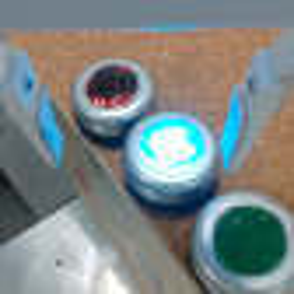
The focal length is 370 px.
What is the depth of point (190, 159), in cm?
24.4
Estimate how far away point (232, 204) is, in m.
0.231
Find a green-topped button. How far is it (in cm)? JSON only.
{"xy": [250, 239], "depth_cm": 21.7}
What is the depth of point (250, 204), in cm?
23.0
